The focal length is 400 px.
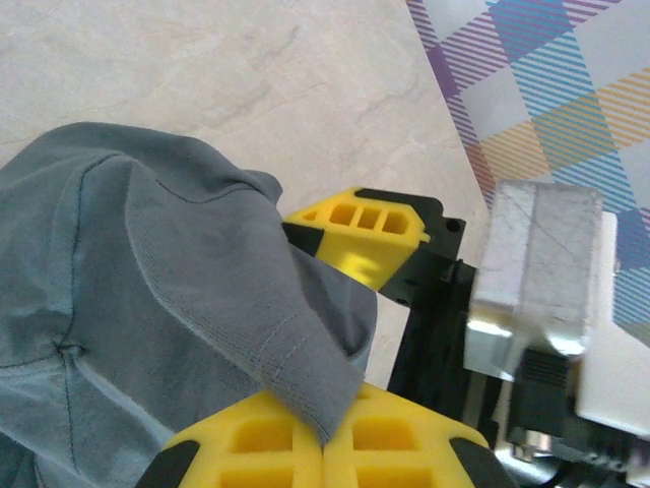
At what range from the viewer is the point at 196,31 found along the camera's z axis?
0.37 m

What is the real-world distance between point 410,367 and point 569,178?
1.829ft

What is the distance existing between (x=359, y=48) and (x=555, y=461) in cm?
49.4

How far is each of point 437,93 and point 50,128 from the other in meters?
0.51

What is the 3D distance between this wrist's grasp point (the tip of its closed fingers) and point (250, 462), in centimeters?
3.6

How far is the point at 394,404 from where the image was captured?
0.244 ft

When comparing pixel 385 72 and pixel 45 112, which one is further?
pixel 385 72

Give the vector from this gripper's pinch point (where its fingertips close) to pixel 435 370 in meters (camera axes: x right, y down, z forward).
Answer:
(0.042, 0.010, 0.052)

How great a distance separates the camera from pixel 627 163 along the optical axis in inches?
21.10

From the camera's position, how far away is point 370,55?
20.34 inches

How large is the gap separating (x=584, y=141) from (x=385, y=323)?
402 mm

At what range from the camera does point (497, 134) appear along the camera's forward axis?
64.2 centimetres

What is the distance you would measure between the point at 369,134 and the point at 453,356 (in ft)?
1.28

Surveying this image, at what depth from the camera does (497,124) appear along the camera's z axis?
0.64 m

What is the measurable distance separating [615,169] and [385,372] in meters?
0.43

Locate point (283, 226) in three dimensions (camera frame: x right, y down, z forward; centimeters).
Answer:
(-1.6, -0.8, 17.6)

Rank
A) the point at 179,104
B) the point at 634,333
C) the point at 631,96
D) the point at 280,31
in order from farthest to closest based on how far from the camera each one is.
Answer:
the point at 634,333
the point at 631,96
the point at 280,31
the point at 179,104

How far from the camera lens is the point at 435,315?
0.583ft

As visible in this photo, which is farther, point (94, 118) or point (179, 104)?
point (179, 104)

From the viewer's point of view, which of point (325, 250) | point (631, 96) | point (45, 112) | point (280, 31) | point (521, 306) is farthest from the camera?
point (631, 96)

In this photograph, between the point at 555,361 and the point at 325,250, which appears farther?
the point at 325,250

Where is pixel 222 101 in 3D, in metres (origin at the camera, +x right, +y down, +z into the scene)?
(-0.091, -0.136, 0.375)

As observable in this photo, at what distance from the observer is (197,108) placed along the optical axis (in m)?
0.36

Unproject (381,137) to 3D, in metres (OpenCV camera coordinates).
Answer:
(0.078, -0.135, 0.500)

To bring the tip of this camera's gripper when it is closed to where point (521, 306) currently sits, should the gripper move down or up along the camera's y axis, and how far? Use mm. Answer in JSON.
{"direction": "up", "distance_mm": 22}

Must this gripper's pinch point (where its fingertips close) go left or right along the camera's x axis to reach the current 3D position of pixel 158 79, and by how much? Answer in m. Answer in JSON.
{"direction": "left", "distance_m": 0.139}

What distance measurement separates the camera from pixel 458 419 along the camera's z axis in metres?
0.13
